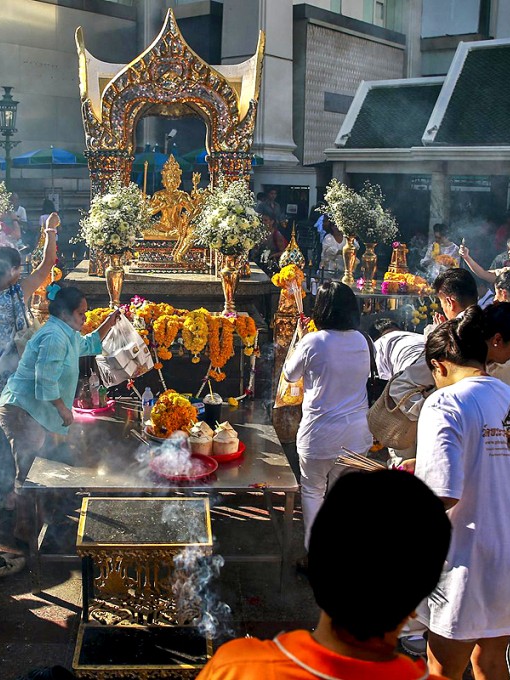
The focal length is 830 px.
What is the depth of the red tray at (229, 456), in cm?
573.0
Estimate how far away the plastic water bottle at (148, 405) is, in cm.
648.0
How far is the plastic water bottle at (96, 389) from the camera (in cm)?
692.6
